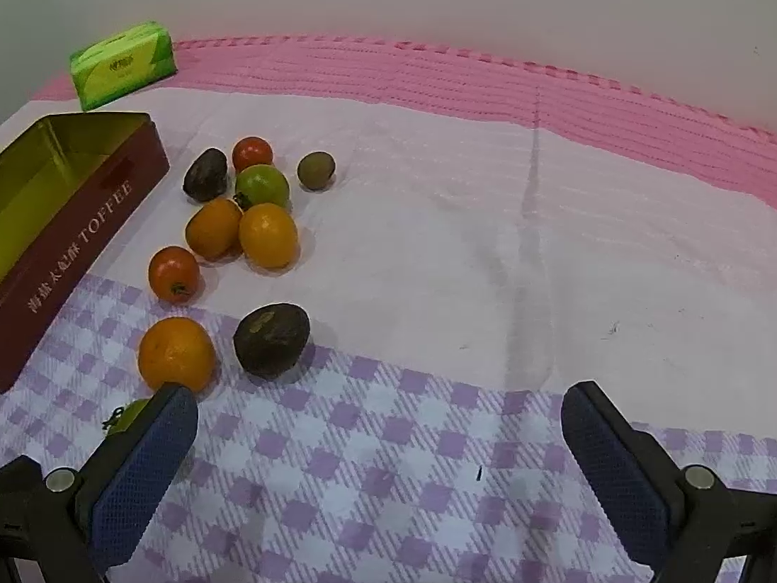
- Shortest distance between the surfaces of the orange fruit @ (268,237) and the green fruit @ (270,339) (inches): 1.5 inches
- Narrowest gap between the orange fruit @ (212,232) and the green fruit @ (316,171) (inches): 2.2 inches
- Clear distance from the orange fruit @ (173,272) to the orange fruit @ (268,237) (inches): 1.1 inches
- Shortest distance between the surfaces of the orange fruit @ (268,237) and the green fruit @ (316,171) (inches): 1.9 inches
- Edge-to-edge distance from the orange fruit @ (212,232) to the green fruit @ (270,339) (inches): 2.3 inches
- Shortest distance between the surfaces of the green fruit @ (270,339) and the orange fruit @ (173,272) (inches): 1.8 inches
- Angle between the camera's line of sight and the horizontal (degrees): 53 degrees
